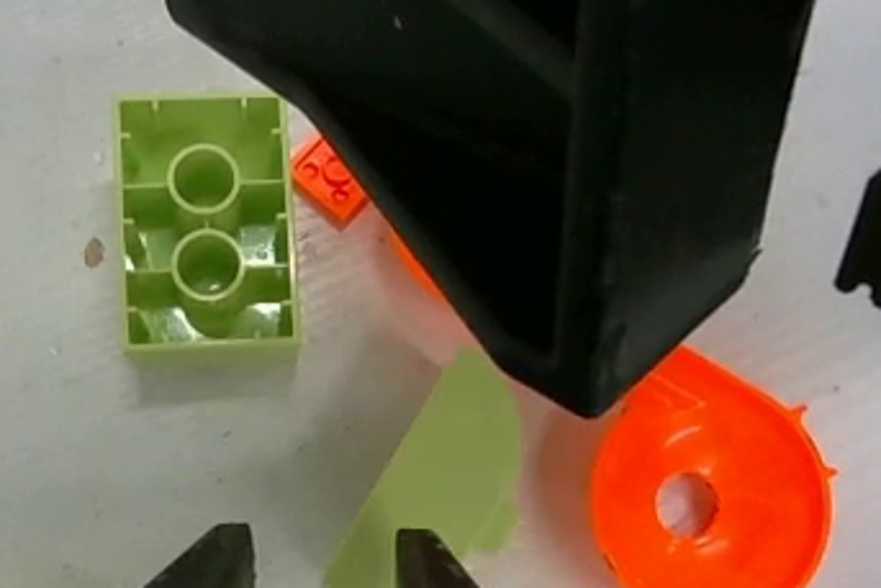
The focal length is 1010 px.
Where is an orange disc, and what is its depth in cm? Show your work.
Position in the image: (710, 476)
Edges: (601, 441), (820, 561)
Size in pixels = √((820 - 601)² + (561 - 441)²) = 250 px
Actual size ≈ 4.8 cm
Distance = focal length × actual size / size in pixels = 1010 × 4.8 / 250 = 19.4 cm
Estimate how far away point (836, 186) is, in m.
0.217
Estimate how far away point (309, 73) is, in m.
0.101
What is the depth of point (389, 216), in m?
0.090
